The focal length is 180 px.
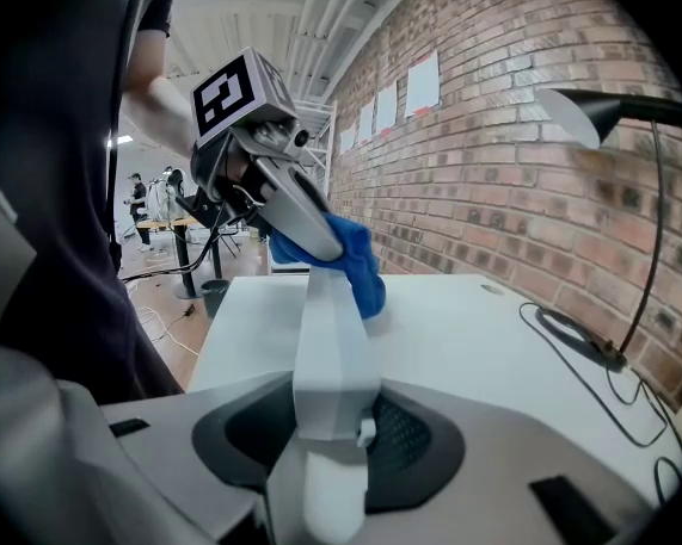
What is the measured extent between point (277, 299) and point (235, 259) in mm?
2731

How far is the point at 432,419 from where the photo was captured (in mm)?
54

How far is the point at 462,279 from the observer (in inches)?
15.06

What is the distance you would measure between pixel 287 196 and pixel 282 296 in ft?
0.423

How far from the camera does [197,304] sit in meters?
1.299

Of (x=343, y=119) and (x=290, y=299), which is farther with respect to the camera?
(x=343, y=119)

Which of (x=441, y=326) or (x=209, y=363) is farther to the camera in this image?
(x=441, y=326)

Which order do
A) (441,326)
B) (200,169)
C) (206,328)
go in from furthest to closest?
(206,328) → (441,326) → (200,169)

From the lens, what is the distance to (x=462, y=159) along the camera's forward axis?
47.3 centimetres

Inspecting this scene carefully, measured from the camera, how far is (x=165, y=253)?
231.5 cm

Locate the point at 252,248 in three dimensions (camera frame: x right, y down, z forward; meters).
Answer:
(-1.629, -0.455, 3.108)

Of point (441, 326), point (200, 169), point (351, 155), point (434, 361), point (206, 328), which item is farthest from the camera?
point (351, 155)

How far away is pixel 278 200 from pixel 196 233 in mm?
4297

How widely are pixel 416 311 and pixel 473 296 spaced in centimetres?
16.6

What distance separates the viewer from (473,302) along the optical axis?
0.271 meters

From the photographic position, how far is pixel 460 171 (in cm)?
48.9

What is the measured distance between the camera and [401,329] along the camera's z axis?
184 millimetres

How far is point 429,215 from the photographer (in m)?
0.635

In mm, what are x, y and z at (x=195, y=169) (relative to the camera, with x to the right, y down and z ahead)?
(-111, -81, 105)

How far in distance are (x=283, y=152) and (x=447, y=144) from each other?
0.663m

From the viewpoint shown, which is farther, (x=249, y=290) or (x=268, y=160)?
(x=249, y=290)

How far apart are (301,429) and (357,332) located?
0.068 meters

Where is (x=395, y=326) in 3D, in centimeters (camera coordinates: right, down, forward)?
(6.1, 5.9, 18.9)
